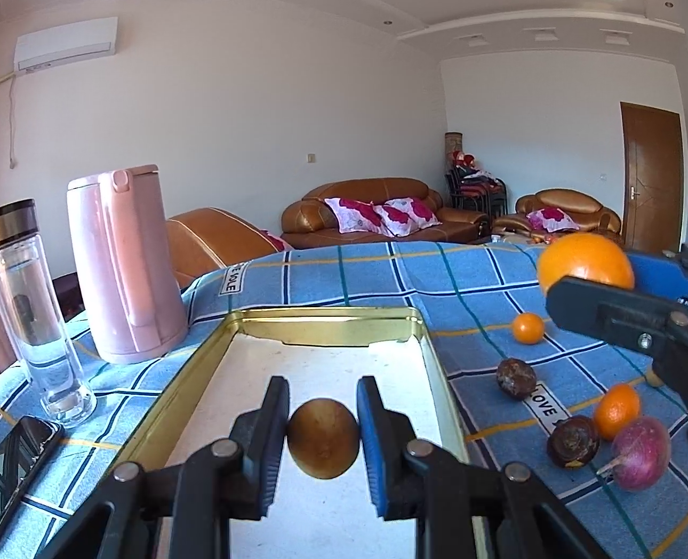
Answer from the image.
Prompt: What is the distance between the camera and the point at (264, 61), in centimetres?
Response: The point at (264, 61) appears at a camera distance of 232.9 centimetres.

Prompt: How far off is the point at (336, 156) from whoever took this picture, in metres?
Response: The camera sees the point at (336, 156) at a depth of 3.062 metres.

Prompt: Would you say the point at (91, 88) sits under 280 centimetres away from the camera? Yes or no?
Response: Yes.

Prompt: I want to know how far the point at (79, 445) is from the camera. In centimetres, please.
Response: The point at (79, 445) sits 18.4 centimetres from the camera.

